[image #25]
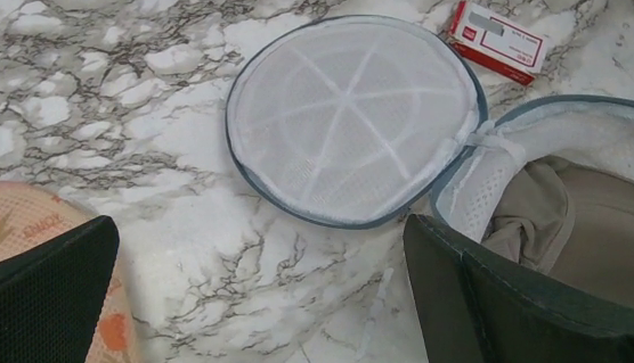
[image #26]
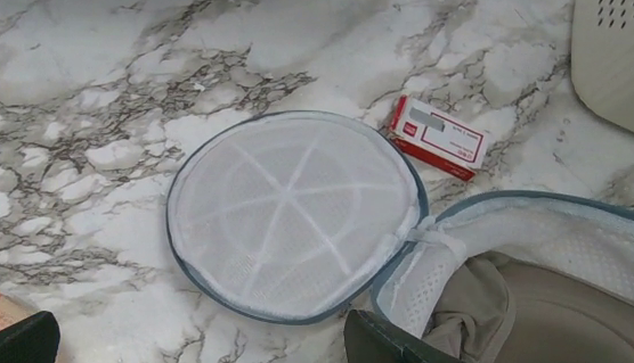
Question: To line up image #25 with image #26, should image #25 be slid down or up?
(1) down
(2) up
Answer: (1) down

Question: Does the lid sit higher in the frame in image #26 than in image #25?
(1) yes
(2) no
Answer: (2) no

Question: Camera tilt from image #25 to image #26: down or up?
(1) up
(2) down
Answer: (1) up

